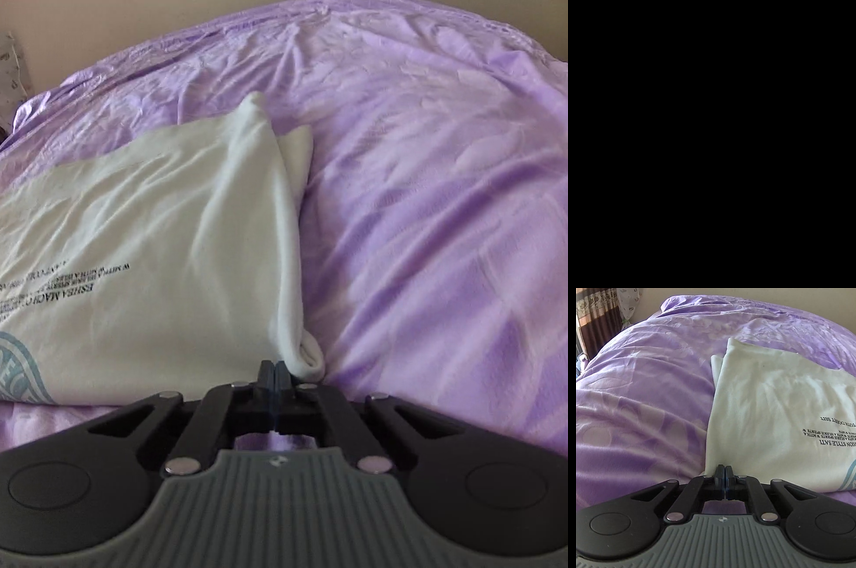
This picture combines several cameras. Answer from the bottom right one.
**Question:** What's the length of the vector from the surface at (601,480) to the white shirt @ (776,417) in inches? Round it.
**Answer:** 8

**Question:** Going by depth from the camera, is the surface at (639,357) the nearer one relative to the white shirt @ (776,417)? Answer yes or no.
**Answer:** No

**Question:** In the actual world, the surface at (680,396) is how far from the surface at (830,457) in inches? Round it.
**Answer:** 8

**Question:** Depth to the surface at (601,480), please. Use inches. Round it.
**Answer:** 4

